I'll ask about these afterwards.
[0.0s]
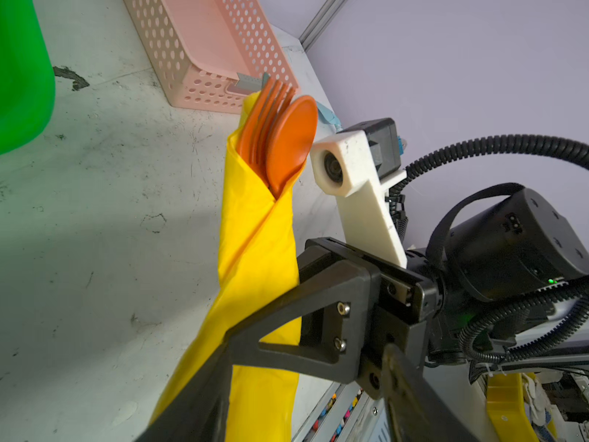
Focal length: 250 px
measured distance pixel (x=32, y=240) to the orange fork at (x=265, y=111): 22.5cm.
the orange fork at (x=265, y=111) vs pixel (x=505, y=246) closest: The orange fork at (x=265, y=111).
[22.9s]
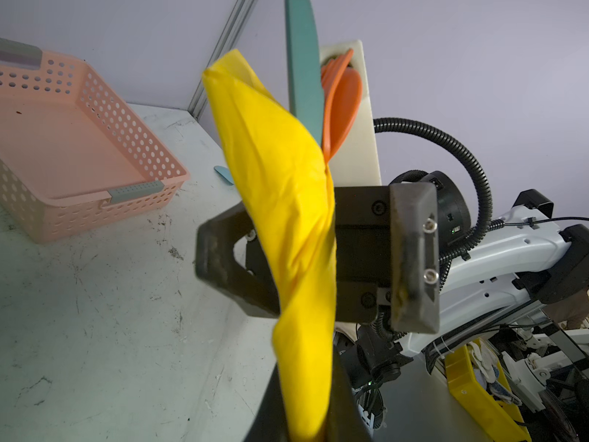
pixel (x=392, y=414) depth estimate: 49.9cm.
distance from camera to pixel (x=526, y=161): 52.6cm.
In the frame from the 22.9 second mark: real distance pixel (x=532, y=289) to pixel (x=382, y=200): 30.7cm.
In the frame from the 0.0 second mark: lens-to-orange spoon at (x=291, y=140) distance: 11.8cm.
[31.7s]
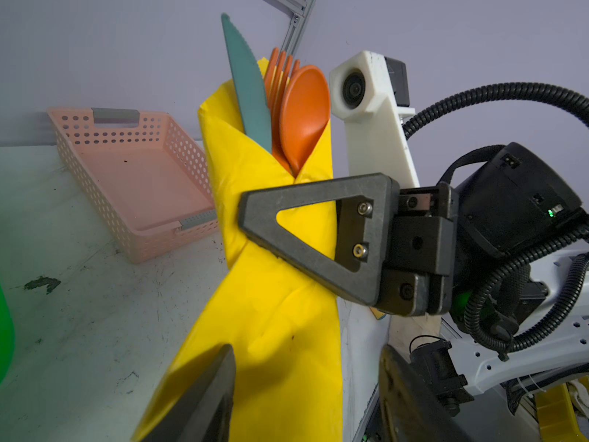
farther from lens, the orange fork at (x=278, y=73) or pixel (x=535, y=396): Pixel (x=535, y=396).
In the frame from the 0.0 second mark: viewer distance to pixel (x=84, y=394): 19.5cm.
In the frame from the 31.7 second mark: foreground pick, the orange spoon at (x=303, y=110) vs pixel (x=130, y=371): The orange spoon at (x=303, y=110).
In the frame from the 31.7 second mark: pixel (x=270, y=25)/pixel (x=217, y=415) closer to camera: Pixel (x=217, y=415).
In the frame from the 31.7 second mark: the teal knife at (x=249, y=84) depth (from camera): 10.9cm.
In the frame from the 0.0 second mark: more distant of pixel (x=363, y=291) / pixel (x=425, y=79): Pixel (x=425, y=79).
